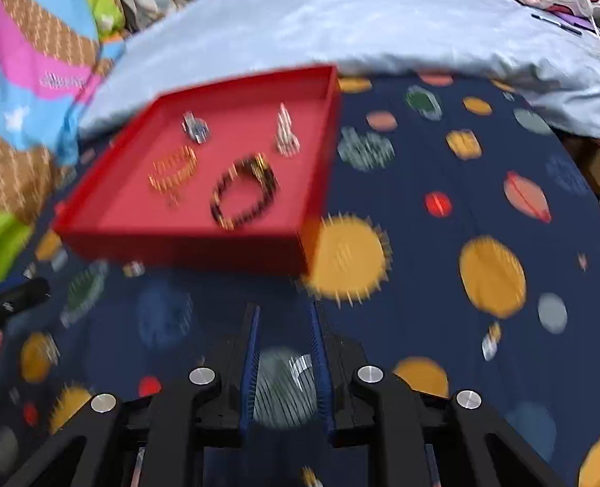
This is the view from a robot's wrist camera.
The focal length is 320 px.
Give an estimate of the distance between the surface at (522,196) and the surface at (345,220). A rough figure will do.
roughly 0.15m
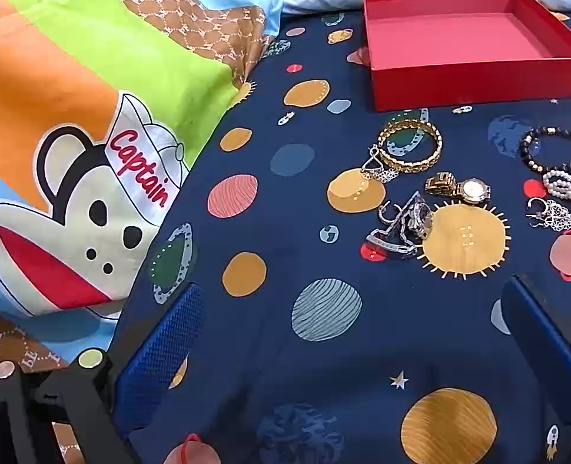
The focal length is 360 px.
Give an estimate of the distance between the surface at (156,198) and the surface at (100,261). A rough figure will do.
roughly 0.09m
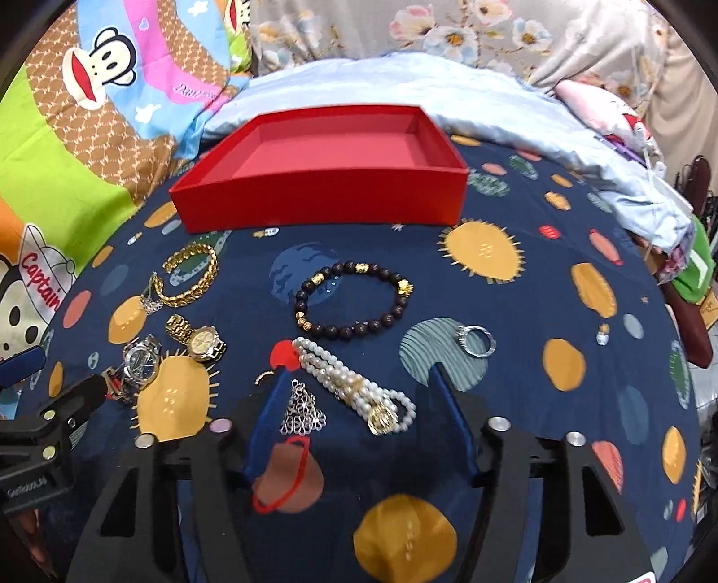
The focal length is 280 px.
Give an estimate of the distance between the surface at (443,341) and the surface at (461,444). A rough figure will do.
roughly 0.08m
